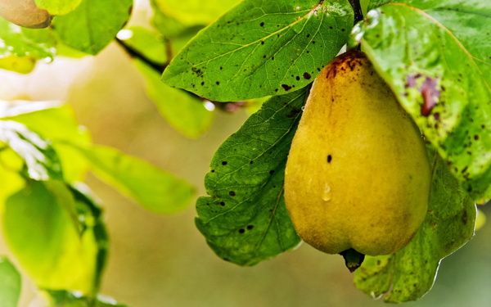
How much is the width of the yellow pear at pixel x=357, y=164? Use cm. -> 5.8 cm wide.
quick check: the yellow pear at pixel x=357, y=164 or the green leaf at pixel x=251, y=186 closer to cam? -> Pretty sure it's the yellow pear.
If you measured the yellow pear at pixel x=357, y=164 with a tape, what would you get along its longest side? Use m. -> Looks like 0.085 m.
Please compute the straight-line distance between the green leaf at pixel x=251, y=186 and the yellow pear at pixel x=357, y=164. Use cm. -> 8.5 cm
